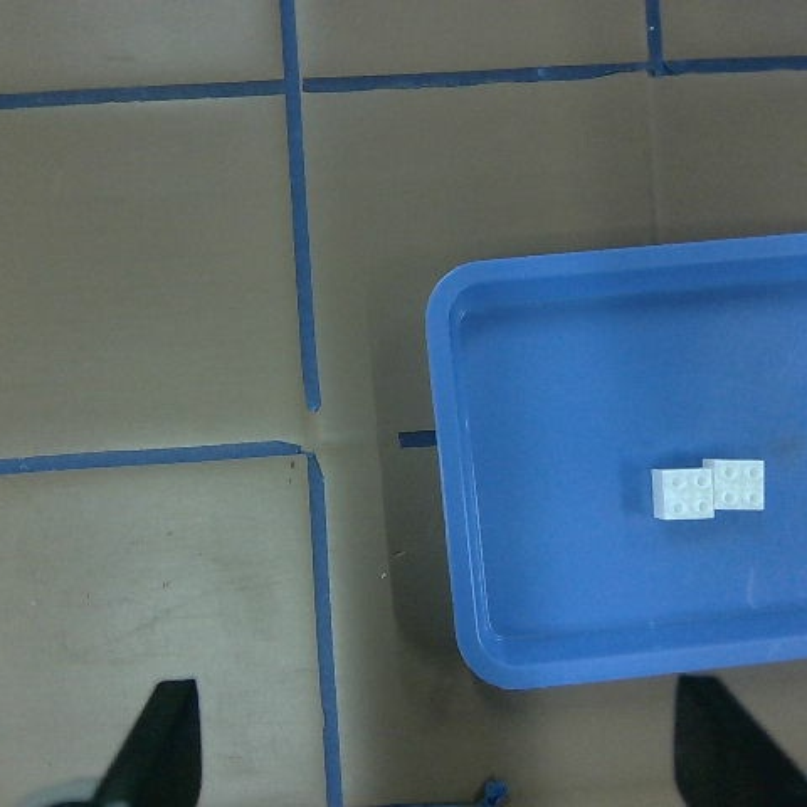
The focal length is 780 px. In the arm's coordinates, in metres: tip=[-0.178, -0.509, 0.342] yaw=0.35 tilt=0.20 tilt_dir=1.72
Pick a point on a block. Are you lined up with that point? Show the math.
Block: at (681, 491)
Where the gripper would land: (384, 537)
Gap right in the picture ~ 0.187 m
Gap up in the picture ~ 0.026 m
Picture right, in the arm's axes = (cos(yaw), sin(yaw)) = (cos(0.35), sin(0.35)) = (0.939, 0.343)
Picture up, in the arm's axes = (-sin(yaw), cos(yaw)) = (-0.343, 0.939)
Move = gap right * picture right + gap up * picture up = 0.187 * (0.939, 0.343) + 0.026 * (-0.343, 0.939) = (0.167, 0.089) m
Goal = tip + move = (-0.178, -0.509) + (0.167, 0.089) = (-0.011, -0.420) m
Length of the move = sqrt(0.167**2 + 0.089**2) = 0.189 m
Lined up (within 0.02 m)? 0.189 >= 0.02, so no
